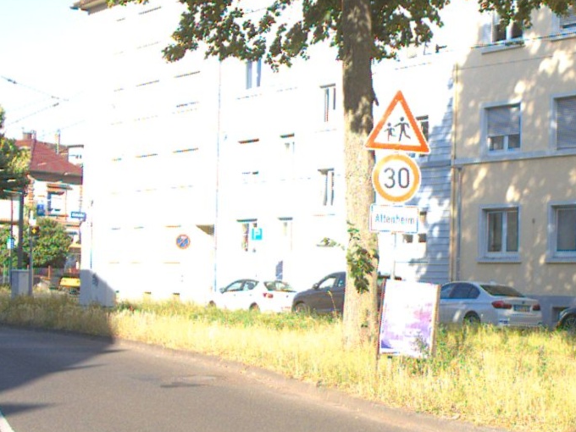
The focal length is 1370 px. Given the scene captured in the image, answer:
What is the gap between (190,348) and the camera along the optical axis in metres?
23.5

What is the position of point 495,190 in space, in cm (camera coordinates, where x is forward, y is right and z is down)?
(4086, 624, -74)

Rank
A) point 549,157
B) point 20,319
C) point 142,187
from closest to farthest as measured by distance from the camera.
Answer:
point 20,319, point 549,157, point 142,187

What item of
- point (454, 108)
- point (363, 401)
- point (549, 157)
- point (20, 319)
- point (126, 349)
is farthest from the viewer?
point (454, 108)

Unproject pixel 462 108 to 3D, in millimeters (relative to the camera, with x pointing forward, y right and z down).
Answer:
(42304, 5424, -3170)

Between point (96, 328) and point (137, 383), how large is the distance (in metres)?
11.5

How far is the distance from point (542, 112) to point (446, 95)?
442 centimetres

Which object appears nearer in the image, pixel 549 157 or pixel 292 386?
pixel 292 386

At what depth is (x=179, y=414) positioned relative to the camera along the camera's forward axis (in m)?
14.2

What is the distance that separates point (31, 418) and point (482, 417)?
4.51 metres

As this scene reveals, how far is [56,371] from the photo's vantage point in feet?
65.0

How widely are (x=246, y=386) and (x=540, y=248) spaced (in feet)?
76.3

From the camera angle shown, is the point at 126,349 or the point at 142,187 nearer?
the point at 126,349

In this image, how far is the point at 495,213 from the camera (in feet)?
137

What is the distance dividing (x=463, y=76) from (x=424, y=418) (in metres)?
29.9

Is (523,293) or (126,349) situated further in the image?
(523,293)

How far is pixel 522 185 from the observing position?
3992 cm

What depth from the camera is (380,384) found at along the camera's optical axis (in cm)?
1523

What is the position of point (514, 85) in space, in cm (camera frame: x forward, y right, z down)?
(4038, 671, -367)

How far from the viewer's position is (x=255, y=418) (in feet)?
45.3

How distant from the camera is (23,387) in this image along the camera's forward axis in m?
17.4

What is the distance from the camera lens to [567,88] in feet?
126

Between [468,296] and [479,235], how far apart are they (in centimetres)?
660
